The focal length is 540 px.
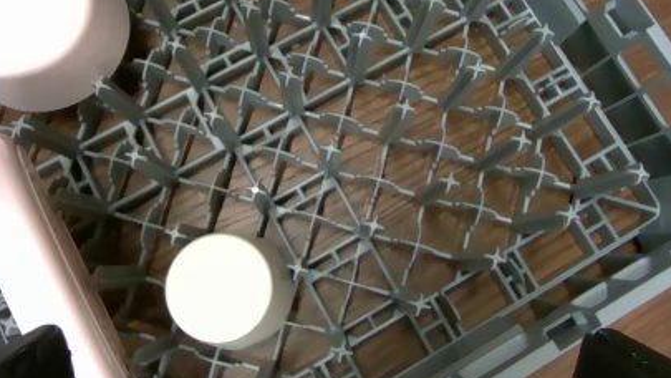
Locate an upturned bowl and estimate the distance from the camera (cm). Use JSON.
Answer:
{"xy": [30, 17], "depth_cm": 32.5}

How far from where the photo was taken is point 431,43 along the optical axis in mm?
421

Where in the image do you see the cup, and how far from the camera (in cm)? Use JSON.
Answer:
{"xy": [226, 290], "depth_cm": 28.9}

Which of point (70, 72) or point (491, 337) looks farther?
point (491, 337)

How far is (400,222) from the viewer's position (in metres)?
0.403

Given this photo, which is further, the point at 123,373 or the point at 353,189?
the point at 353,189

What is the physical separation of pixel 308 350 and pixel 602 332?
318 mm

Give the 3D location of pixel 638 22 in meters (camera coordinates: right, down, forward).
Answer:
(0.194, -0.107, 0.341)

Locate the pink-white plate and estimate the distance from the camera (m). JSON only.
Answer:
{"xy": [48, 284], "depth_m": 0.214}

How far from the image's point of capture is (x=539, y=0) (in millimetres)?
405

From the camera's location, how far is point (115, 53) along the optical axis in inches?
14.31

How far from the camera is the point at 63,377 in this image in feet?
0.306

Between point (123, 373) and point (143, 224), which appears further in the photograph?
point (143, 224)

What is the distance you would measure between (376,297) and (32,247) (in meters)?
0.241

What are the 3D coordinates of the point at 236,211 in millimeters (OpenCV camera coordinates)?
(-75, 16, 404)

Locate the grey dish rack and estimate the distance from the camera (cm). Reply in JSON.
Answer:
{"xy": [661, 199], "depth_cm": 39.4}

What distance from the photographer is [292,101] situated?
0.394 m

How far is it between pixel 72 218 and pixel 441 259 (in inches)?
10.67

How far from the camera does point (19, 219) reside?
0.714 ft

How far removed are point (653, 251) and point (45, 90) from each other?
0.413 meters

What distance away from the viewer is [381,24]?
42.3 cm
